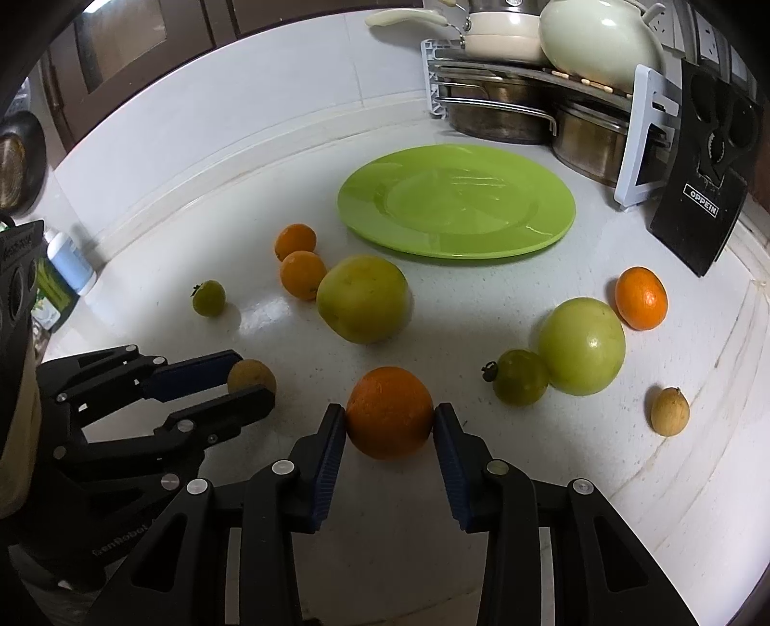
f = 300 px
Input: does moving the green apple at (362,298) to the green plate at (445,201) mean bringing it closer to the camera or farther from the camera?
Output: farther
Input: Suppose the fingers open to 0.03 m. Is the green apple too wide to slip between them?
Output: Yep
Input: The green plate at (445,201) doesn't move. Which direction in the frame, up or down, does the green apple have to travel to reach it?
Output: up
